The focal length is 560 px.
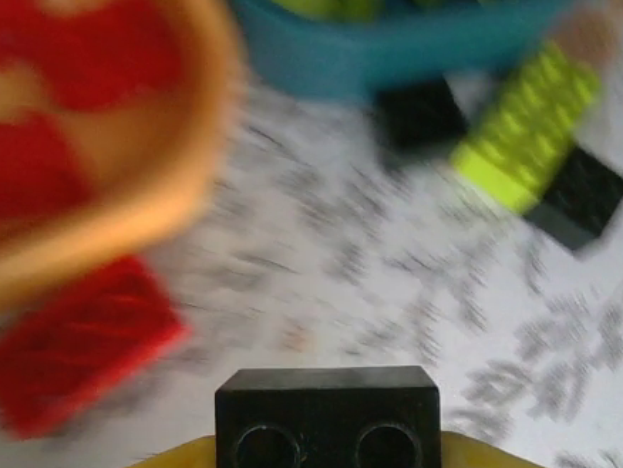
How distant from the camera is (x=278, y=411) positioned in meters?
0.075

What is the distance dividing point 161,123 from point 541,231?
0.529ft

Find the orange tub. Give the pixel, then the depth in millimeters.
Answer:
[196, 133], 162 millimeters

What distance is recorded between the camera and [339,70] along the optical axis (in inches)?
7.88

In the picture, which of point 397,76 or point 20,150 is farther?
point 397,76

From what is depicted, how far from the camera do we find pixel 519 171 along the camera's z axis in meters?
0.215

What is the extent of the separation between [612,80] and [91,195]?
0.234 m

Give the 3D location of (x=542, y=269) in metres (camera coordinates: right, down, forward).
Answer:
(0.094, 0.015, 0.223)

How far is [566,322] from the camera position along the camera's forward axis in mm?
217

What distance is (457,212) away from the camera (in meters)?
0.229

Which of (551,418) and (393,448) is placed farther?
(551,418)

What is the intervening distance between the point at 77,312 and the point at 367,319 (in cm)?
10.4

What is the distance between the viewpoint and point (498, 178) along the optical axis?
21.9 centimetres

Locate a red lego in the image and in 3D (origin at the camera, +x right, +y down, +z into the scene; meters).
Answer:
(76, 343), at (-0.078, 0.036, 0.183)

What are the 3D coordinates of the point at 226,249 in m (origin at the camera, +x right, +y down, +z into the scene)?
(-0.033, 0.006, 0.217)

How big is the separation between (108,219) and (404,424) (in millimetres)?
107

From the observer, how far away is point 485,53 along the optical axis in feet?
0.712

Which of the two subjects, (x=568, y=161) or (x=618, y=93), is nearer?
(x=568, y=161)

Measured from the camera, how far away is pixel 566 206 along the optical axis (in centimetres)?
21.1
